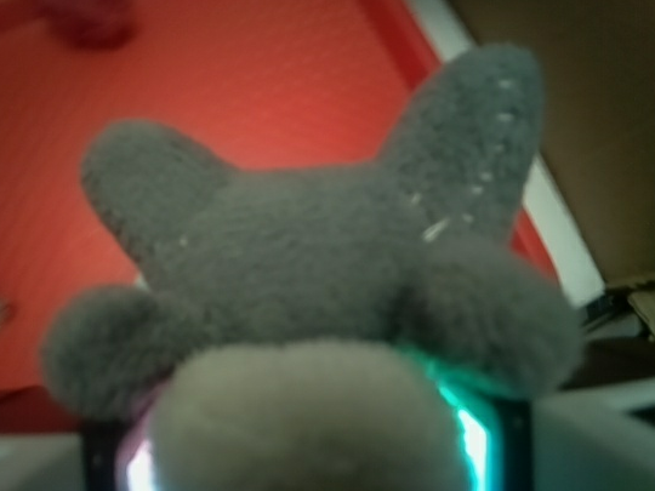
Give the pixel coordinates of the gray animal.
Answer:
(313, 284)

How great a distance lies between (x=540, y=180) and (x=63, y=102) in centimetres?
26.1

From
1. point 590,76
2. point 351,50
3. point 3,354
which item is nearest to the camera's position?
point 3,354

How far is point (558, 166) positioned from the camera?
0.748ft

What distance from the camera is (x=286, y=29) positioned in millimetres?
223

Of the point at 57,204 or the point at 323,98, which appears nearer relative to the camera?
the point at 57,204

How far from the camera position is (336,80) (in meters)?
0.221

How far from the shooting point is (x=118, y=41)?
204 millimetres

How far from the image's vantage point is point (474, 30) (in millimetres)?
238

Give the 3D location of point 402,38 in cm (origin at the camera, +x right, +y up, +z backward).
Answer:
(4.1, 11.4, -22.2)

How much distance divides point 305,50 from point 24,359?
209 millimetres

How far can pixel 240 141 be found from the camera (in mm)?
203

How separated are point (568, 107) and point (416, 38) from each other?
8.7 cm

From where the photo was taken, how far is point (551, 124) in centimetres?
22.2

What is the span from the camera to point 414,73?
22.2 centimetres

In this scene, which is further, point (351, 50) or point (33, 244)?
point (351, 50)

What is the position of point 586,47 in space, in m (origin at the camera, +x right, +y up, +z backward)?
(0.122, 0.093, -0.186)

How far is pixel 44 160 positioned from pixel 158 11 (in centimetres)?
10.2
